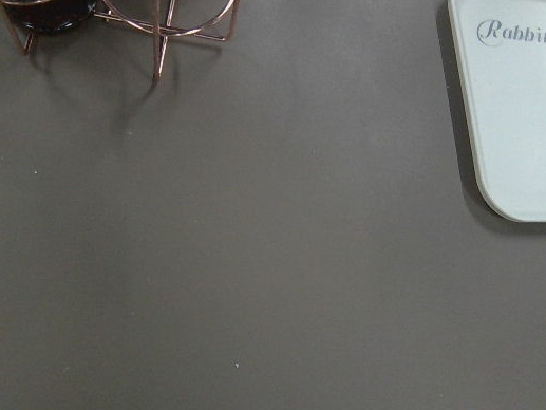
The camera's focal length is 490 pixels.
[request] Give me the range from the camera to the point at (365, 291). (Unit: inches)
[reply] 13.4 inches
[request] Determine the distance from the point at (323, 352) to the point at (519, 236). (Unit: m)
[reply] 0.182 meters
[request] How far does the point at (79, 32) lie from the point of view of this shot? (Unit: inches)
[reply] 13.7 inches
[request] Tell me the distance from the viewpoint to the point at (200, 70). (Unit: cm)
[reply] 36.0 centimeters
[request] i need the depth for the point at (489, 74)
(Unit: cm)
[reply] 41.5 centimeters
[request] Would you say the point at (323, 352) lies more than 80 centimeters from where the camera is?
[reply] Nope
